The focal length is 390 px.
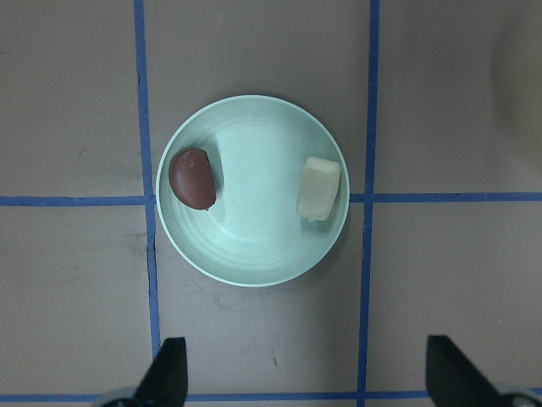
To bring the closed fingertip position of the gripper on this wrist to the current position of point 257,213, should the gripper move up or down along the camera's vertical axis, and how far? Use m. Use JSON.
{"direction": "up", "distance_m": 0.047}

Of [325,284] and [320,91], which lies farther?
[325,284]

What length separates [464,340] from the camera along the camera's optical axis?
0.46m

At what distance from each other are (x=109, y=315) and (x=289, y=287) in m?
0.21

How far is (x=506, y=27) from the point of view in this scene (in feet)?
1.33

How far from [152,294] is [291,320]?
163 mm

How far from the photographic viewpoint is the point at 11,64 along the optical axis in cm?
40.3

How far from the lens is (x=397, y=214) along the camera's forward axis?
17.21 inches

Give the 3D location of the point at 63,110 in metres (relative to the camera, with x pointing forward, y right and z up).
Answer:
(0.411, -0.223, 0.097)

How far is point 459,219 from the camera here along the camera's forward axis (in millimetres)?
439

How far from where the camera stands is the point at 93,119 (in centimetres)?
41.3

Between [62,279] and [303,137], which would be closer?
[303,137]

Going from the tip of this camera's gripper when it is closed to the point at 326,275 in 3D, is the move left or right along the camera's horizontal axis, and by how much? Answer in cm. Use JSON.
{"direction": "right", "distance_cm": 4.7}

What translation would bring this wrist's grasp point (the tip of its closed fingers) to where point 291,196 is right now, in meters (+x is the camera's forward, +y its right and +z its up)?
(0.268, 0.007, 0.066)

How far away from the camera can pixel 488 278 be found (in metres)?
0.45

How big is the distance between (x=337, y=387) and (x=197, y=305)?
19.5 centimetres

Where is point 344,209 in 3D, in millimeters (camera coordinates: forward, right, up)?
(409, 73, -7)

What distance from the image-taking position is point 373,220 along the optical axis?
0.44 m

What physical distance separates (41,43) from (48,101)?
0.06 m

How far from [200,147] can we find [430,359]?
325 mm

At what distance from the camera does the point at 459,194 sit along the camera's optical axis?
0.43 m

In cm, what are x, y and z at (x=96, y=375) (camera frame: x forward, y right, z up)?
(46.2, -21.1, -20.4)

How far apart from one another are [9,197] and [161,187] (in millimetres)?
174

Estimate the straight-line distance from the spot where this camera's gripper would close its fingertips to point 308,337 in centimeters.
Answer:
31.6
